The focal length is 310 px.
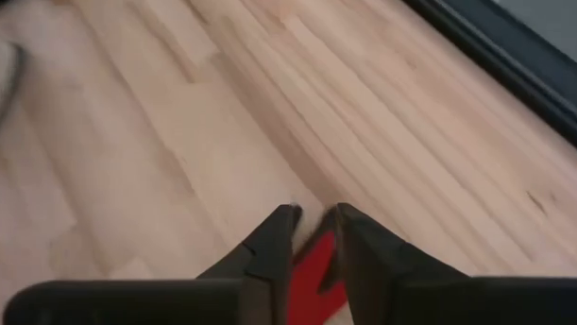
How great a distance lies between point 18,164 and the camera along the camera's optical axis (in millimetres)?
403

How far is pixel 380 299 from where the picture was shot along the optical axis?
70 millimetres

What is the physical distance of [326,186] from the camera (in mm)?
361

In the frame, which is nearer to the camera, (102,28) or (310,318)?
(310,318)

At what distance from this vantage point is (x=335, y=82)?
0.41 meters

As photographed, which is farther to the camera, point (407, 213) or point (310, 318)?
point (407, 213)

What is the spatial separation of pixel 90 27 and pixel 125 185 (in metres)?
0.28

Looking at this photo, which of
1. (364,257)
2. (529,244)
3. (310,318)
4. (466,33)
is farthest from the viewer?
(466,33)

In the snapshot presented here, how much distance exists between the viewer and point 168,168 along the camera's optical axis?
1.260 feet

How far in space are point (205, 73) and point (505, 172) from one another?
398 millimetres

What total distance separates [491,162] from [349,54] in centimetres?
22.1

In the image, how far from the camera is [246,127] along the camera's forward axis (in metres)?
0.39

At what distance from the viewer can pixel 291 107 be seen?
1.305ft

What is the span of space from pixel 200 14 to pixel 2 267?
1.376ft

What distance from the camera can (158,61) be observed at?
0.44 meters

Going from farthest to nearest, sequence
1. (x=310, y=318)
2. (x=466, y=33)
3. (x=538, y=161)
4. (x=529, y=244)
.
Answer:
(x=466, y=33) > (x=538, y=161) > (x=529, y=244) > (x=310, y=318)

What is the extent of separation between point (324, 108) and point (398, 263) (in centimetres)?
34.2

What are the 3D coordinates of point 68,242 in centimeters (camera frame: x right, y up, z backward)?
(-26.5, -9.6, -36.3)

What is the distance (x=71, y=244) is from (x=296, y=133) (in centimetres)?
30.3

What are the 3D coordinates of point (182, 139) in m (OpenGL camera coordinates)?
(-0.137, 0.030, -0.396)

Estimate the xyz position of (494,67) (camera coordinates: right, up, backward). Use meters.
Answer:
(0.257, 0.119, -0.382)

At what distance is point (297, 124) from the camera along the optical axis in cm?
39.0
